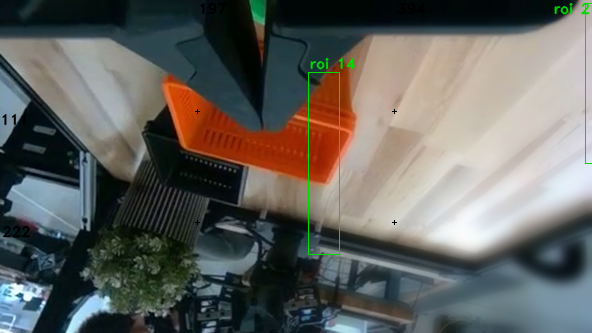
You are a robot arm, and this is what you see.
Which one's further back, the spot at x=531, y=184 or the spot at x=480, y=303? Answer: the spot at x=480, y=303
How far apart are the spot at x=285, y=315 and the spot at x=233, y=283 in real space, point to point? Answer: approximately 11.4 cm
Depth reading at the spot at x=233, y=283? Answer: approximately 58.9 cm
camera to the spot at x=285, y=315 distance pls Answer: approximately 63.6 cm
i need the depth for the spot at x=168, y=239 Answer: approximately 57.9 cm
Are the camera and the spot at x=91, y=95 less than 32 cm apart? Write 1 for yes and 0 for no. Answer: 0
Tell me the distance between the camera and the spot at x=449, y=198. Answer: approximately 52.6 cm
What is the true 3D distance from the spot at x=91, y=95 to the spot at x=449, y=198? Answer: approximately 49.1 cm
